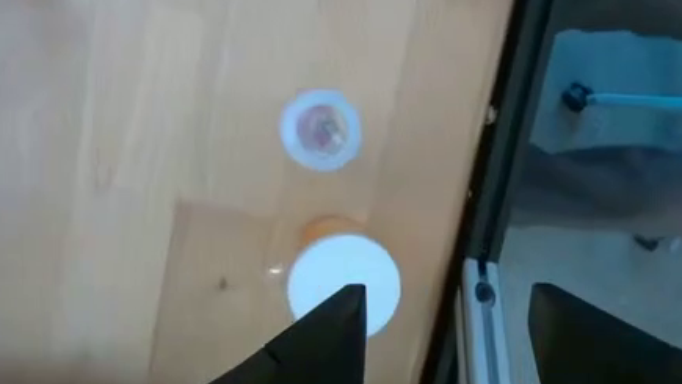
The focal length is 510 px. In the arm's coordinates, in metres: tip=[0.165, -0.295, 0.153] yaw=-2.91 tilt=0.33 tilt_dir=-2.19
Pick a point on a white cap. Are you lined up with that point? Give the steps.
White cap: at (342, 260)
Going straight down, the gripper lands at: (366, 238)
Offset right in the image ≈ -0.009 m
Offset up in the image ≈ -0.009 m
Image right, in the arm's axes = (cos(yaw), sin(yaw)) = (cos(-2.91), sin(-2.91)) = (-0.973, -0.230)
Image up, in the arm's axes = (-sin(yaw), cos(yaw)) = (0.230, -0.973)
Move = offset right × image right + offset up × image up = -0.009 × (-0.973, -0.230) + (-0.009) × (0.230, -0.973) = (0.007, 0.011) m
Target = tip + move = (0.165, -0.295) + (0.007, 0.011) = (0.172, -0.284) m
Length of the move = √(0.007² + 0.011²) = 0.013 m
Lined up (within 0.02 m)? 0.013 < 0.02, so yes
